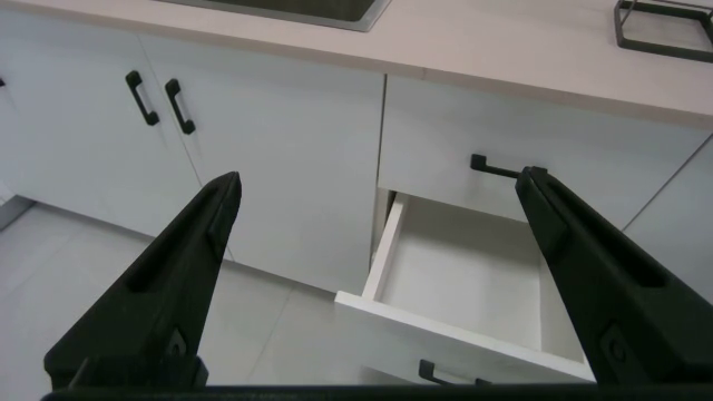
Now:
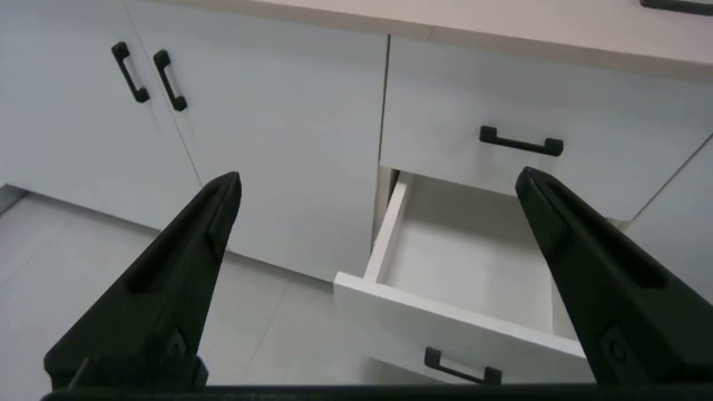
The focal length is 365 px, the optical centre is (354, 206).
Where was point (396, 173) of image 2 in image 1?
[393, 193]
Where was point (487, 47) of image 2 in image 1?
[476, 87]
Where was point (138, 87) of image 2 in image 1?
[149, 111]
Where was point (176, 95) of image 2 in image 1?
[185, 119]
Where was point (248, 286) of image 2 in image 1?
[251, 295]
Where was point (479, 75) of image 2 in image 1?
[470, 110]
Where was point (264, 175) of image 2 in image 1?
[268, 193]
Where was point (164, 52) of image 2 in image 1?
[175, 81]
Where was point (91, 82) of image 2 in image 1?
[104, 106]
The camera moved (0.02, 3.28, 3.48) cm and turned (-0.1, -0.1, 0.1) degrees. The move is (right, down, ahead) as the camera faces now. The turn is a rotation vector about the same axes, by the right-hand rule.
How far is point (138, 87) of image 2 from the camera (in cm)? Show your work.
Same point in image 1: (149, 111)
Lens distortion: small
Corrected for the turn = (149, 111) rotated by (0.1, 0.1, -0.1) degrees = (150, 111)
Disparity in y = 111 - 87 = 24 px
Pixels from centre = 111 - 206 = -95 px
Depth = (focal length * move down - pixels from centre * move ahead) / disparity = (365 * 3.28 - (-95) * 3.48) / 24 = (1197.2 - (-330.6)) / 24 = 1527.8 / 24 = 63.7 cm
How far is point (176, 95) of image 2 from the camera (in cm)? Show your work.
Same point in image 1: (185, 119)
Lens distortion: small
Corrected for the turn = (185, 119) rotated by (0.1, 0.1, -0.1) degrees = (186, 119)
Disparity in y = 119 - 95 = 24 px
Pixels from centre = 119 - 206 = -87 px
Depth = (focal length * move down - pixels from centre * move ahead) / disparity = (365 * 3.28 - (-87) * 3.48) / 24 = (1197.2 - (-302.76)) / 24 = 1499.96 / 24 = 62.5 cm
